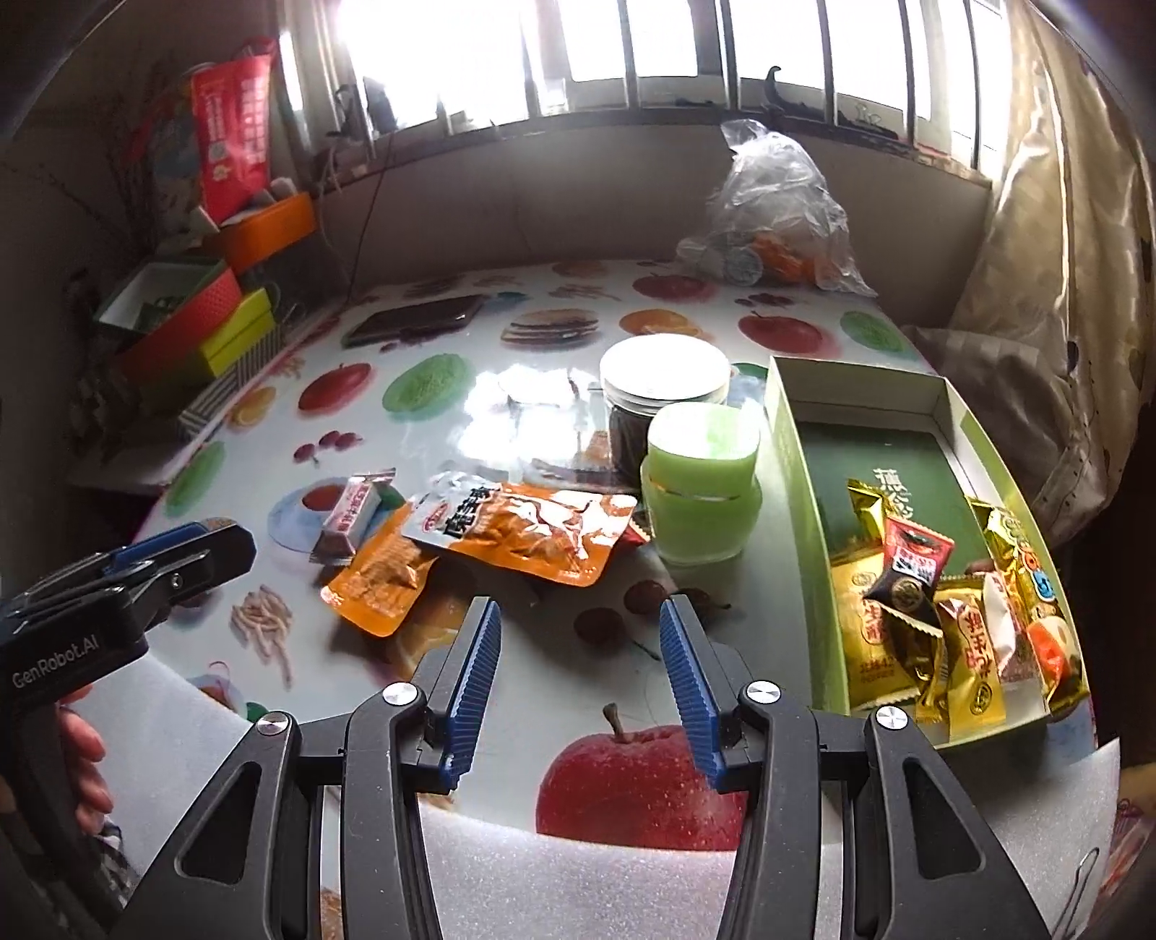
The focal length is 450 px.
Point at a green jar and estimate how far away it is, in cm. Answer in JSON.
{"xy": [700, 487], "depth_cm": 17.3}
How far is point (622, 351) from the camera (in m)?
0.241
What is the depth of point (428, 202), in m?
0.546
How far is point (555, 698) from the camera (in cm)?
17.2
